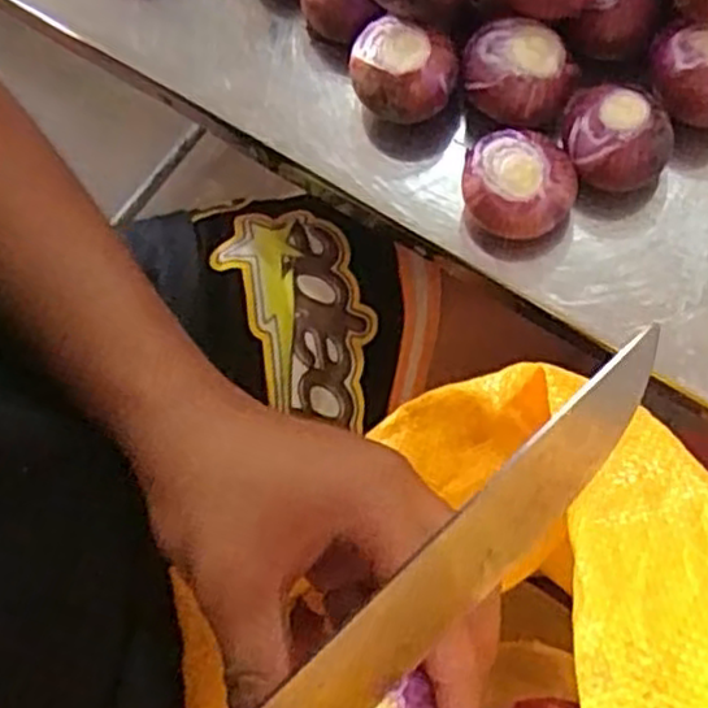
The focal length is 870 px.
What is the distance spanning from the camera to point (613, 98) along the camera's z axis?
39.4cm

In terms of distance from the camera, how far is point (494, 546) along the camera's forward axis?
25.8 centimetres

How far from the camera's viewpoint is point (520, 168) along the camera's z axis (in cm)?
39.4

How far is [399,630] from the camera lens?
26.7 cm

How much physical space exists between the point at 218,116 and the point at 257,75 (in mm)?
30

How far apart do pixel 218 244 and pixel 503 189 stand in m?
0.178

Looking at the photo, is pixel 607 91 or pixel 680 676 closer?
pixel 680 676

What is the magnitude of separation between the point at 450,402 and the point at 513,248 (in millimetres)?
91

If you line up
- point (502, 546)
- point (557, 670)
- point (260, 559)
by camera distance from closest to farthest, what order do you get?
1. point (502, 546)
2. point (260, 559)
3. point (557, 670)

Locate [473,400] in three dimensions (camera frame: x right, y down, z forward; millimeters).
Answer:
(51, 20, 372)

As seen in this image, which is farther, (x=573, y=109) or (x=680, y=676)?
(x=573, y=109)

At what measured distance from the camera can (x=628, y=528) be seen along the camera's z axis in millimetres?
296

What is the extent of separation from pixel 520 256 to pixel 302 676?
0.783ft

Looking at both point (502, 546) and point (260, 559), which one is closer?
point (502, 546)

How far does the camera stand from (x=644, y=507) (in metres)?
0.297

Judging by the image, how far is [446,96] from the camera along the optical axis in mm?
424

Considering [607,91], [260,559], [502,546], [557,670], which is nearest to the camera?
[502,546]

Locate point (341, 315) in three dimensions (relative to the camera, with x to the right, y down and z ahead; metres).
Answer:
(-0.007, -0.022, 0.494)

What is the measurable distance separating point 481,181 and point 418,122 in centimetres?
6.2

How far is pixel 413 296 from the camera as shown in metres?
0.510

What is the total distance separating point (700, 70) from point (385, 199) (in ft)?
0.538

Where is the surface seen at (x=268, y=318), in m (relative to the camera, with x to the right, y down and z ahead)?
(-0.047, -0.020, 0.493)

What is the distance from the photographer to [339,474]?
1.051 ft
